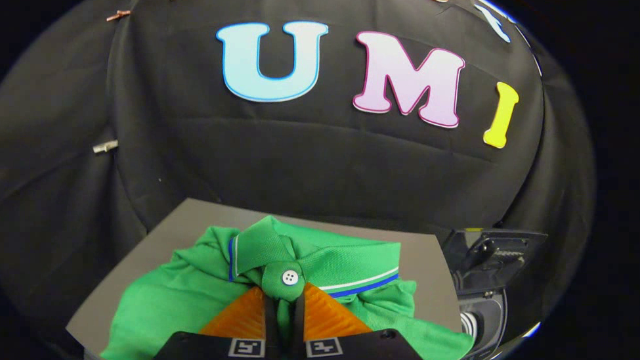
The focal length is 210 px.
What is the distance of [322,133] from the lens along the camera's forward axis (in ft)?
2.189

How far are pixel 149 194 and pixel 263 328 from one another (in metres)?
0.996

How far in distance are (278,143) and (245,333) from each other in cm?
65.7

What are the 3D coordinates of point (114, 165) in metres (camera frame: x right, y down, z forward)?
(-0.853, -0.095, 0.595)

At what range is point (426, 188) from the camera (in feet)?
2.465

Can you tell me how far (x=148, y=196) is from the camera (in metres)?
0.744

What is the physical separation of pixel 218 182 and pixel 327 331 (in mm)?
783

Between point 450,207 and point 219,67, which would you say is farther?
point 450,207

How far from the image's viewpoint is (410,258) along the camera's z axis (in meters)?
0.223

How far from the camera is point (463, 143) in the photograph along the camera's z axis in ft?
2.174

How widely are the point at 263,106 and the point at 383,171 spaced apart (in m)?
0.464

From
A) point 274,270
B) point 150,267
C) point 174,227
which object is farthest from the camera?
point 174,227

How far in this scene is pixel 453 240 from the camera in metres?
0.854

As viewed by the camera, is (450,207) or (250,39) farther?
(450,207)

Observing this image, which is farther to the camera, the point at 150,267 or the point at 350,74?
the point at 350,74

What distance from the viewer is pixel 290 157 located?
2.311 feet

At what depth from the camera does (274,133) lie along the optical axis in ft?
2.177

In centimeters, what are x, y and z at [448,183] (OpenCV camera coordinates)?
(50.7, 0.7, 73.9)

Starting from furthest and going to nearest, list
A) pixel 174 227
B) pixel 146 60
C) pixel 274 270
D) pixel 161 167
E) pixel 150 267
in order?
pixel 161 167, pixel 146 60, pixel 174 227, pixel 150 267, pixel 274 270

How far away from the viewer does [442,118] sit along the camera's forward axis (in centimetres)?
62.7

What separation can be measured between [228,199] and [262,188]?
16.4cm

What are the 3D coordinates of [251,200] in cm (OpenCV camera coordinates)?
(-26.1, 8.6, 78.5)

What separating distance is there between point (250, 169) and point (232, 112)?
235 millimetres
